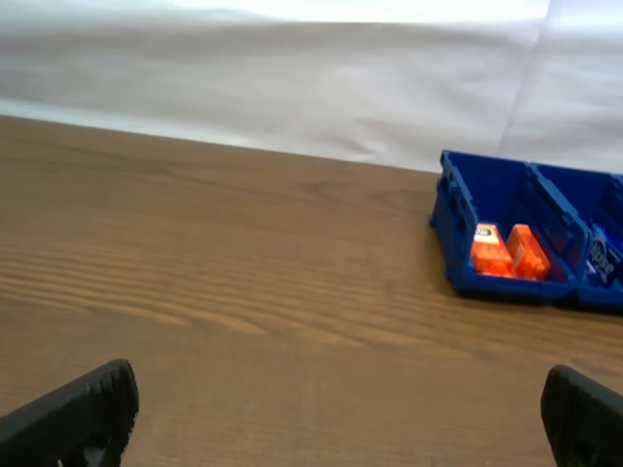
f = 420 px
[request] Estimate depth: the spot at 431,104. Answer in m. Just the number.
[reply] 0.541
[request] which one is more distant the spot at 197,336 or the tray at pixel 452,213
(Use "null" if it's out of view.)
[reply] tray at pixel 452,213
